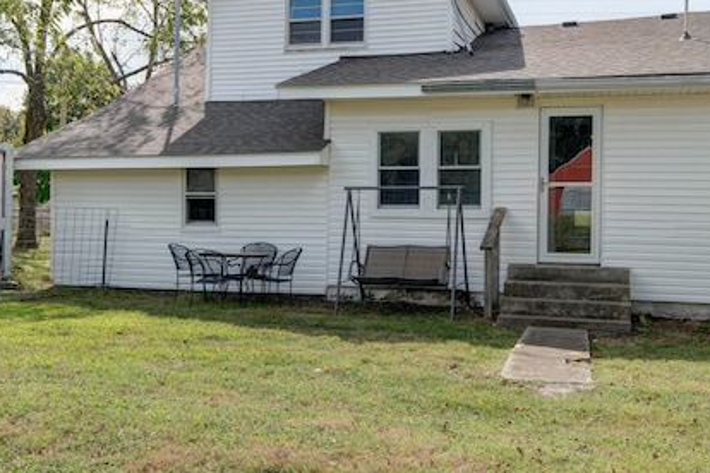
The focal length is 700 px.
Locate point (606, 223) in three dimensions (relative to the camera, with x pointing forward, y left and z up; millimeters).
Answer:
(9603, -3460, 180)

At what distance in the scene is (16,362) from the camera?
246 inches

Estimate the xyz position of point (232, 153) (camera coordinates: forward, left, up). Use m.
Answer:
(10.74, 1.90, 1.29)

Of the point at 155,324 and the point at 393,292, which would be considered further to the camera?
the point at 393,292

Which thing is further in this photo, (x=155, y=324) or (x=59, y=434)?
(x=155, y=324)

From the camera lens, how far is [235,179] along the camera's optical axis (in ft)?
37.7

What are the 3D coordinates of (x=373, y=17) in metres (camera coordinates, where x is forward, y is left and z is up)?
(12.05, -0.31, 3.81)

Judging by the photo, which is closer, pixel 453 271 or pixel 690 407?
pixel 690 407

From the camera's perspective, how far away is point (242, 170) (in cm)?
1141

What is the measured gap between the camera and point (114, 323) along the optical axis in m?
8.62

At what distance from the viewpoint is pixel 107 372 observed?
5.89 m

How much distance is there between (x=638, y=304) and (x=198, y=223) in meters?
7.03

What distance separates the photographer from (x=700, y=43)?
34.4 feet

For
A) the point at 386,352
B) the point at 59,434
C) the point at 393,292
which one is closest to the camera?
the point at 59,434

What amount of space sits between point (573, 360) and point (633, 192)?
3.76 metres

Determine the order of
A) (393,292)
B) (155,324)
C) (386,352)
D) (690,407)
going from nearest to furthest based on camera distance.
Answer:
(690,407) < (386,352) < (155,324) < (393,292)

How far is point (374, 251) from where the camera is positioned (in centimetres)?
1029

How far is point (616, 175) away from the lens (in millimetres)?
9521

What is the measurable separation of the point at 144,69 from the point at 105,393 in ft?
65.6

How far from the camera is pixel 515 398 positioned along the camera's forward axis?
17.5 ft

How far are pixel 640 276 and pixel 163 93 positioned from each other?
32.2 feet

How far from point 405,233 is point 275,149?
2.36 m

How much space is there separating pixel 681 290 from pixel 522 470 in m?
6.60
